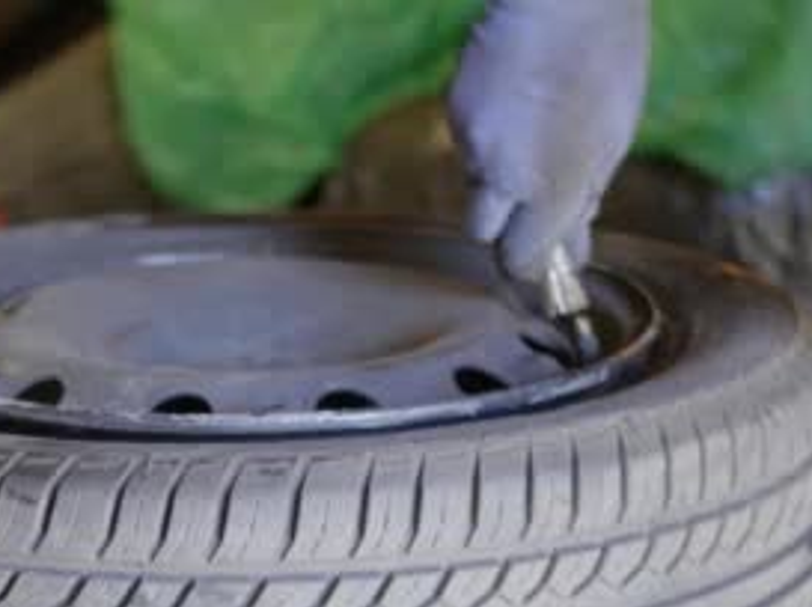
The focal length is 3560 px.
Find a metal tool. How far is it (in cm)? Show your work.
Pixel: (566, 304)
Edge pixels: (498, 245), (596, 358)
Size in the image = √((596 − 498)² + (358 − 245)²) = 150 px
True size ≈ 8.0 cm
Depth = focal length × true size / size in the image = 3560 × 8.0 / 150 = 189.9 cm
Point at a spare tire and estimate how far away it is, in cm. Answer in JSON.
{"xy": [245, 551], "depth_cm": 159.0}
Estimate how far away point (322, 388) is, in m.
1.76
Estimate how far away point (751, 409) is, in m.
1.70
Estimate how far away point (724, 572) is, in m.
1.68
